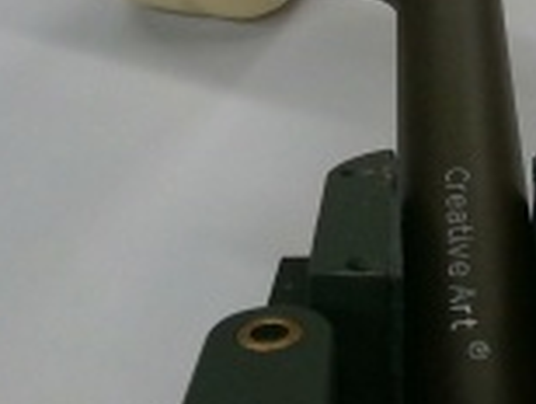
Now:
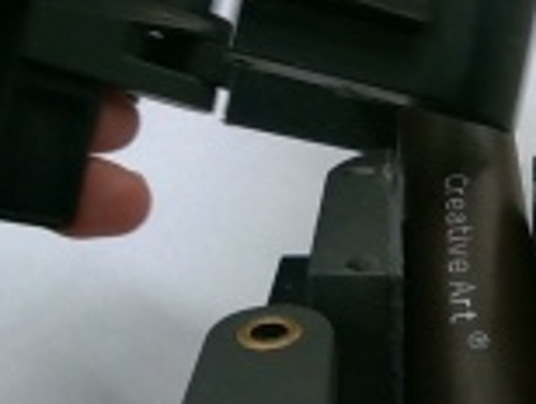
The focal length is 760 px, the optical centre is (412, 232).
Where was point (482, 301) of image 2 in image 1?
moved
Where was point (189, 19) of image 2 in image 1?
out of view
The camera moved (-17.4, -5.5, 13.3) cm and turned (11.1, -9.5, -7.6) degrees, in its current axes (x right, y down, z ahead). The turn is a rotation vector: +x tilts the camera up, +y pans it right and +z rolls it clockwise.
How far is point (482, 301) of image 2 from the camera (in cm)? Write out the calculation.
In image 1: it moved, so can't triangulate
Estimated depth ~ 9.0 cm
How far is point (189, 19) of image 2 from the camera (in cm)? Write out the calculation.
In image 1: out of view, so can't triangulate
Estimated depth ~ 8.3 cm
